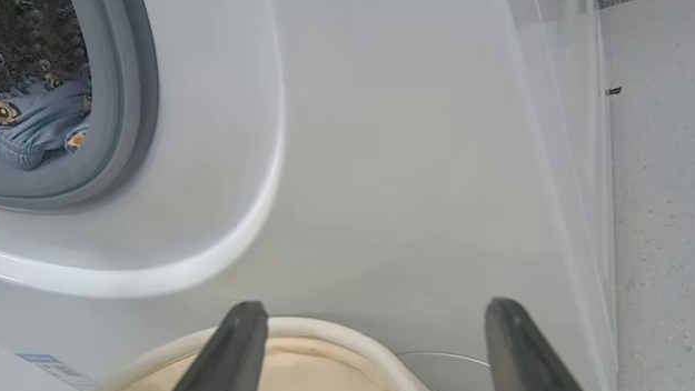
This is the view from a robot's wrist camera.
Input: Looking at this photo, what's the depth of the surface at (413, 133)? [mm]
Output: 228
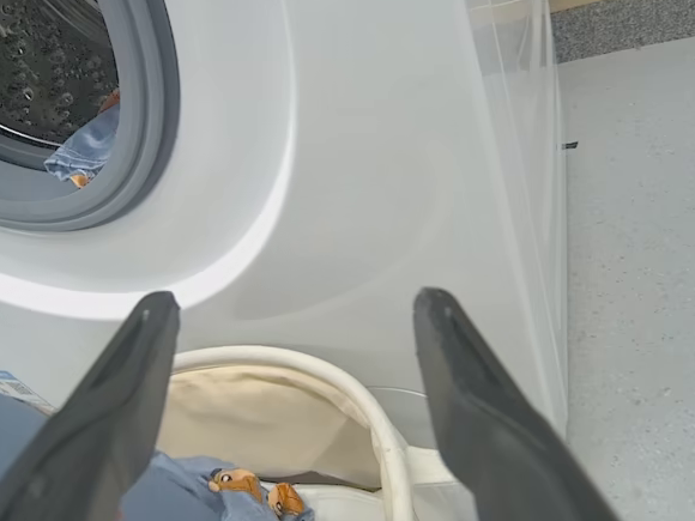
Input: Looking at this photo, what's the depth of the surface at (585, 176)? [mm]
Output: 742
